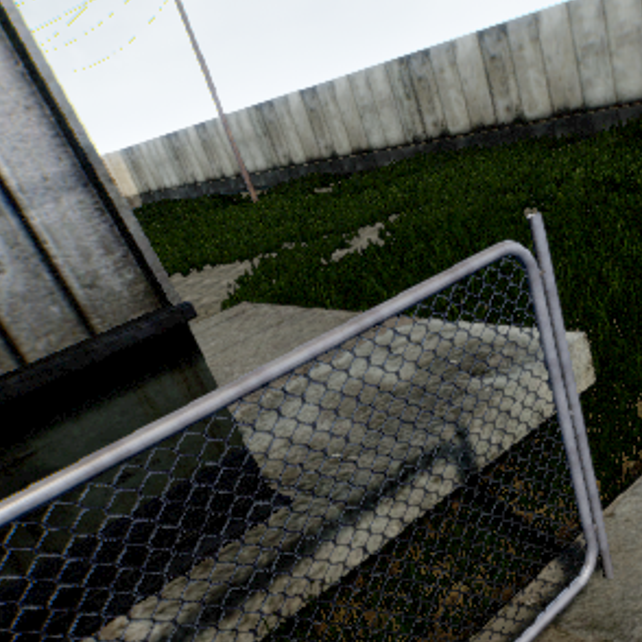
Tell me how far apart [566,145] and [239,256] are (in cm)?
1048

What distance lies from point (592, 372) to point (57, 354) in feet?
14.4

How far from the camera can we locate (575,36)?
20664 millimetres

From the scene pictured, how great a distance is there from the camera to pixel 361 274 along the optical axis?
42.9ft

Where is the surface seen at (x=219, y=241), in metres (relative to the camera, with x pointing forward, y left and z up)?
(23.34, 2.88, 2.28)

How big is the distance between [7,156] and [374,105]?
25.9 metres

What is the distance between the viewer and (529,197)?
15082 millimetres

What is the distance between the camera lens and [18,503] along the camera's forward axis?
2.15 metres

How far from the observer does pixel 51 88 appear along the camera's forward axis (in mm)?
4848

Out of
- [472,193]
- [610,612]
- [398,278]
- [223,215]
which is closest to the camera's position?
[610,612]

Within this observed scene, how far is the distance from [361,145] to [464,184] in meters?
13.1

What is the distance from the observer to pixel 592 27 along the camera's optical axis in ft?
66.0

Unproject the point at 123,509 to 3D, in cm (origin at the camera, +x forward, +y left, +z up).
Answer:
(488, 128, -128)

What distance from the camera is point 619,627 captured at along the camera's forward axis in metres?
3.42

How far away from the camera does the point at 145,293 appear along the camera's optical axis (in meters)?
4.98

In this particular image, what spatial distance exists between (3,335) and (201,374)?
3.84 ft

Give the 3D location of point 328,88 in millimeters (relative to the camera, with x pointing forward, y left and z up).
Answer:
(31253, -653, 9330)

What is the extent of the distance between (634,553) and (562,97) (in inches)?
805

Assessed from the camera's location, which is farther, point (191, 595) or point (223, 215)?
point (223, 215)

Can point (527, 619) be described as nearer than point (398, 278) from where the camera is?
Yes

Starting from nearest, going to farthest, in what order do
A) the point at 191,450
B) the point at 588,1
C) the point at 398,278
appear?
the point at 191,450 → the point at 398,278 → the point at 588,1

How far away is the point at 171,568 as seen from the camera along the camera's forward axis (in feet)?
15.5

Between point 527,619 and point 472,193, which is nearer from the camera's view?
point 527,619
